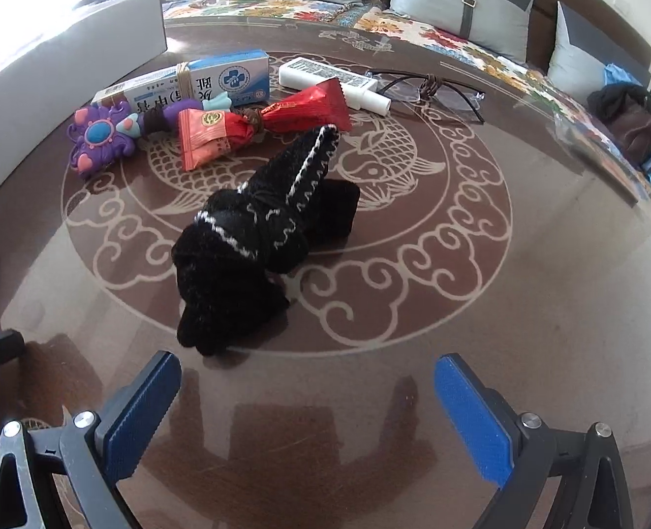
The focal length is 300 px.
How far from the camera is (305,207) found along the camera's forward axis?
0.400 ft

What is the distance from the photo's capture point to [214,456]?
9.8 centimetres

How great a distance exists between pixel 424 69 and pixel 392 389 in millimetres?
383

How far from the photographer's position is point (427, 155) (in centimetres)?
21.1

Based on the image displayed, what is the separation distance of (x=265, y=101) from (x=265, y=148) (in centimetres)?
6.9

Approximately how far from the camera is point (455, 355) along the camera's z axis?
107mm

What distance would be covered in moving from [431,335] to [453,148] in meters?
0.166

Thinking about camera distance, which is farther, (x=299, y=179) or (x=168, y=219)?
(x=168, y=219)

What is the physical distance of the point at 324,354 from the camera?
127 millimetres

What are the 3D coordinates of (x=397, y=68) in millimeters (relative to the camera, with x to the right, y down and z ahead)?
(91, -237, 306)

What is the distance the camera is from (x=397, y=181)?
189 millimetres

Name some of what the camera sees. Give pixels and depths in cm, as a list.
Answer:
- purple toy (103, 139): 15.2 cm
- blue-and-white box (197, 78): 17.9 cm
- white tube (306, 77): 22.8 cm

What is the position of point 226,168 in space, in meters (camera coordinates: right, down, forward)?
(-0.062, -0.061, 0.178)

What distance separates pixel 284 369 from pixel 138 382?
0.060 metres

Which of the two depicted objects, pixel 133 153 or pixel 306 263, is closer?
pixel 306 263

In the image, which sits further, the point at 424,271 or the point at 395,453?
the point at 424,271

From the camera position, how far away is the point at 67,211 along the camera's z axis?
5.77 inches

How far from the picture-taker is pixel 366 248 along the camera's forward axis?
0.159 m
